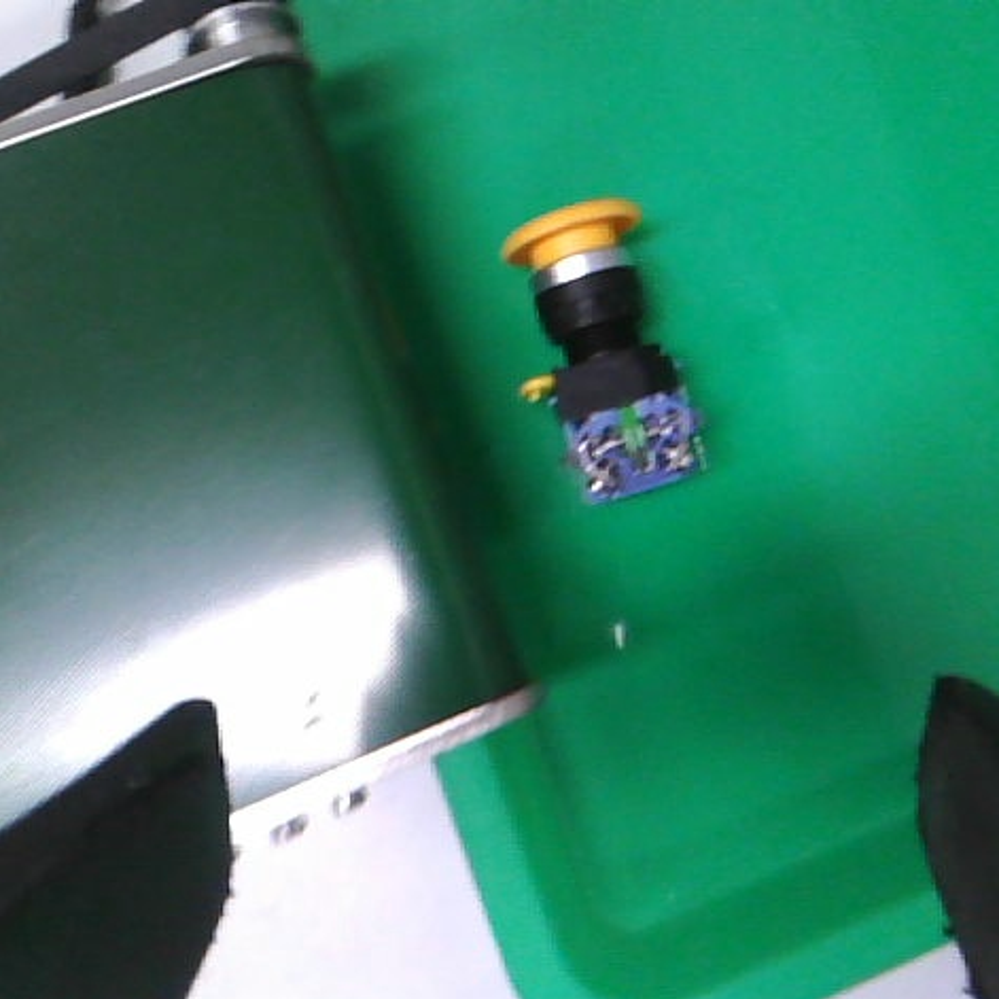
Are my fingertips within 200 millimeters of the green tray located at <940, 249>?
No
